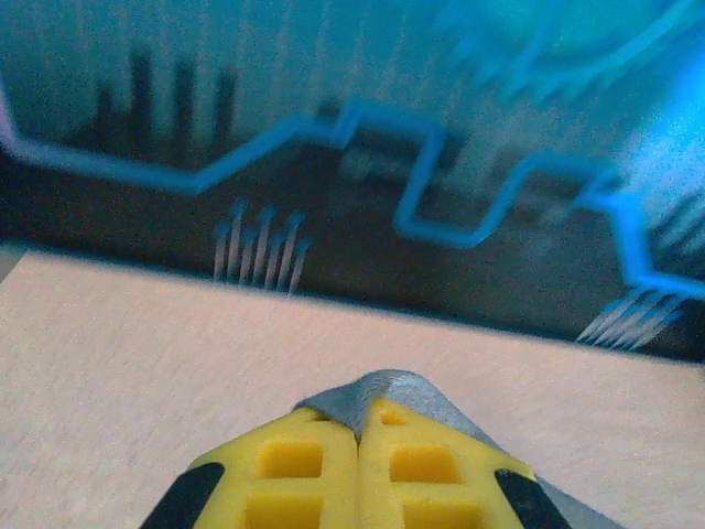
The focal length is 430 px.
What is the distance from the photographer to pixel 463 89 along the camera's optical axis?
1.486ft

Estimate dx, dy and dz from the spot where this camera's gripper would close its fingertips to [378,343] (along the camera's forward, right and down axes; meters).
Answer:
(0.517, 0.036, 0.078)

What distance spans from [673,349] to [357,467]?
2.956ft

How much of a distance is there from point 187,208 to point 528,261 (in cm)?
47.4

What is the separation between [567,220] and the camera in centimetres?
56.8

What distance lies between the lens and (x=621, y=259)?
0.612 m

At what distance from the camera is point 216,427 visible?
0.466 meters

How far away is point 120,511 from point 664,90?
27.05 inches

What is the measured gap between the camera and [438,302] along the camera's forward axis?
66.9 centimetres

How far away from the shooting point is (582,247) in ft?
1.956

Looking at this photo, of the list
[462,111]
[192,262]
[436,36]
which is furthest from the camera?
[192,262]

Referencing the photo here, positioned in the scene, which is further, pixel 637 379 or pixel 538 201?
pixel 637 379

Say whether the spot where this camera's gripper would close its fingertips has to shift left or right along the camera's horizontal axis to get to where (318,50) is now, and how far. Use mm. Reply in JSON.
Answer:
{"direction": "left", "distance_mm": 35}

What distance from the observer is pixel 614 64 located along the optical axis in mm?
436

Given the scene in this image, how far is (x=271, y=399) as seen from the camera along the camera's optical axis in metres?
0.506

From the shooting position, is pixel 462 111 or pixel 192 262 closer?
pixel 462 111

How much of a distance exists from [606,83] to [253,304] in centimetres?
50.1

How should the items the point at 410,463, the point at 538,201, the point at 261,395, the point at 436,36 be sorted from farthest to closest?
the point at 538,201
the point at 261,395
the point at 436,36
the point at 410,463

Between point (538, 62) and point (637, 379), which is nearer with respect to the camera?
point (538, 62)

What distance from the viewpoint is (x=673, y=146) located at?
1.628 ft

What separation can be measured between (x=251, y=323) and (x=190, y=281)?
0.112 meters

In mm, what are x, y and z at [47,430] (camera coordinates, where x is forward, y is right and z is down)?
(420, -301, 165)

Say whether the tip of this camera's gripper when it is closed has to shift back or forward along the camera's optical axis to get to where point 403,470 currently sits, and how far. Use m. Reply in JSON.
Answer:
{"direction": "back", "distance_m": 0.022}

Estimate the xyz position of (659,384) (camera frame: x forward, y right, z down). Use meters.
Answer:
(0.700, 0.506, 0.198)

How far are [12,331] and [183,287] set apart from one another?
193mm

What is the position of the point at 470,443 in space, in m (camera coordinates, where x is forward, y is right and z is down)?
(0.070, 0.019, 0.029)

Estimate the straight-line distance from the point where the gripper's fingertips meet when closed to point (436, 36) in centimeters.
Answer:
42.3
